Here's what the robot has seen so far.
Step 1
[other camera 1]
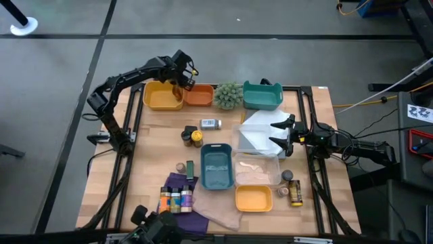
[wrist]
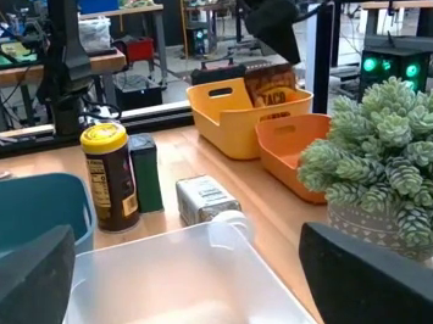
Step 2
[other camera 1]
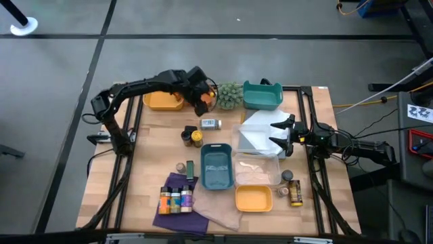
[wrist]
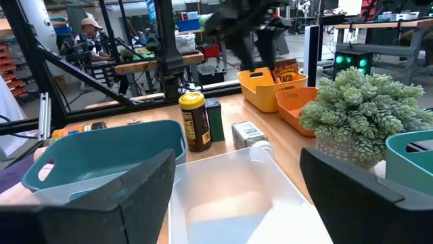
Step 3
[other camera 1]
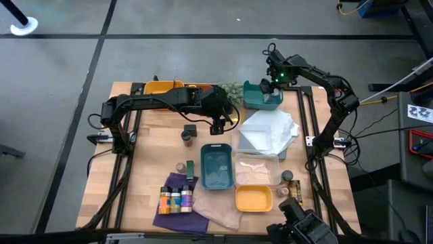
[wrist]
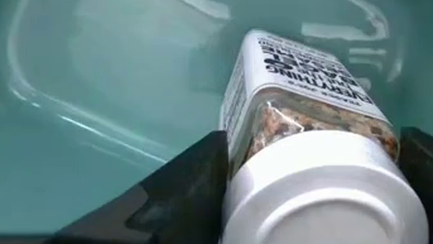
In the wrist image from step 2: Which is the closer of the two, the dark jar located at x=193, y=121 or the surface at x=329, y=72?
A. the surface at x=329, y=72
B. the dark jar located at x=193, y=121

B

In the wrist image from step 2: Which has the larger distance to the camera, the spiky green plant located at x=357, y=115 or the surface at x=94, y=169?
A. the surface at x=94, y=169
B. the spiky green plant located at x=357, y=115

A

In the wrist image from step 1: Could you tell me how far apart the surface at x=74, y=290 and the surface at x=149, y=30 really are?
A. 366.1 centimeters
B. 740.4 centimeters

A

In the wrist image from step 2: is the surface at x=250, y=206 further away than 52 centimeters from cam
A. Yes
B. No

B

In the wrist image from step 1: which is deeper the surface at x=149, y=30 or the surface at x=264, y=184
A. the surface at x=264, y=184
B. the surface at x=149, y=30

B

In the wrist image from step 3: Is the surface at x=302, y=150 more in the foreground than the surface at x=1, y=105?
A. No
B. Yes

B

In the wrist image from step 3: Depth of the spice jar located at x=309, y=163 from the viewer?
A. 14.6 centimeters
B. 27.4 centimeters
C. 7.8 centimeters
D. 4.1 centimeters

C

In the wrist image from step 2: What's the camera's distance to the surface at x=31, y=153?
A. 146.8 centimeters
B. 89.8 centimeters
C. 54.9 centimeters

C

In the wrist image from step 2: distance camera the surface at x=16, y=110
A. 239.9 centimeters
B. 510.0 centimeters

A

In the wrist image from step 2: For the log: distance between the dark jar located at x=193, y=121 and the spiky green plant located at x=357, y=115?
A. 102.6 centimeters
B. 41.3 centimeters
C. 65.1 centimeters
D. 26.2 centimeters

D

